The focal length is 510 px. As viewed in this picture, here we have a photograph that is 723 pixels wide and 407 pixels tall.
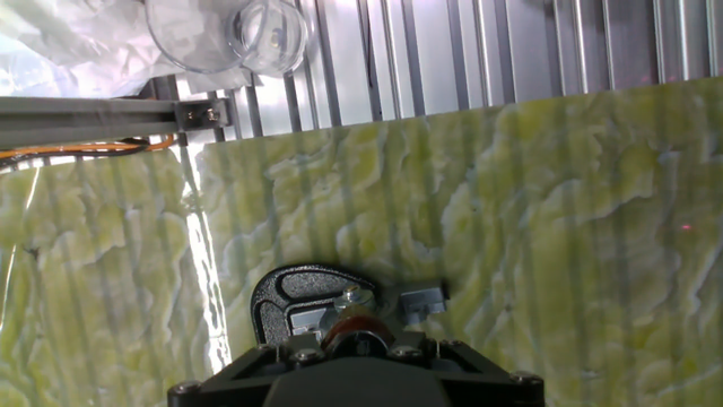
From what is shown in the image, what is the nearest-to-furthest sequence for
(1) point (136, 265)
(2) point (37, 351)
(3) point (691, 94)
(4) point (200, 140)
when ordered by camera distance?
1. (3) point (691, 94)
2. (4) point (200, 140)
3. (1) point (136, 265)
4. (2) point (37, 351)

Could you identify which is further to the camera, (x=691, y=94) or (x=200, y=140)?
(x=200, y=140)

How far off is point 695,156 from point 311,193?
1.119 feet

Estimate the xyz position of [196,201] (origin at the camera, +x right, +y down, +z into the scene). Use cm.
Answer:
(-17.3, 0.3, 52.5)

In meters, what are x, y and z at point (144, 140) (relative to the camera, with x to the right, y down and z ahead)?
(-0.212, -0.056, 0.492)

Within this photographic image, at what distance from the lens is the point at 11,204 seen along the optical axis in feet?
1.845

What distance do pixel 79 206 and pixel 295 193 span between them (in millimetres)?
241

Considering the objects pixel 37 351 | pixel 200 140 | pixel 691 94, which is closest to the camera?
pixel 691 94

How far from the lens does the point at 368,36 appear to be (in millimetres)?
470

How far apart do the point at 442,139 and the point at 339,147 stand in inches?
3.85

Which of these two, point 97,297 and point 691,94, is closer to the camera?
point 691,94

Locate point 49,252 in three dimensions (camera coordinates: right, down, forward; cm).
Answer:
(-34.7, 5.9, 56.5)

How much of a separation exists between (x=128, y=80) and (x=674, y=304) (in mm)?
555

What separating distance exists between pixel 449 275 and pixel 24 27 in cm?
44.7

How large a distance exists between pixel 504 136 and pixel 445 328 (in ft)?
0.630

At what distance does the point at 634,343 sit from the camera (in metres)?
0.468

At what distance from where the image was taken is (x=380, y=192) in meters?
0.489

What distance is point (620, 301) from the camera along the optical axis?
464mm

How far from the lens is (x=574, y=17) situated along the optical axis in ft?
1.433

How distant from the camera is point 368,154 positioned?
48.5 centimetres

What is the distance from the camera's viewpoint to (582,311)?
472mm

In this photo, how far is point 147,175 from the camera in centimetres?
53.0

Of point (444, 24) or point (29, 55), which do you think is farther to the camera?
point (29, 55)
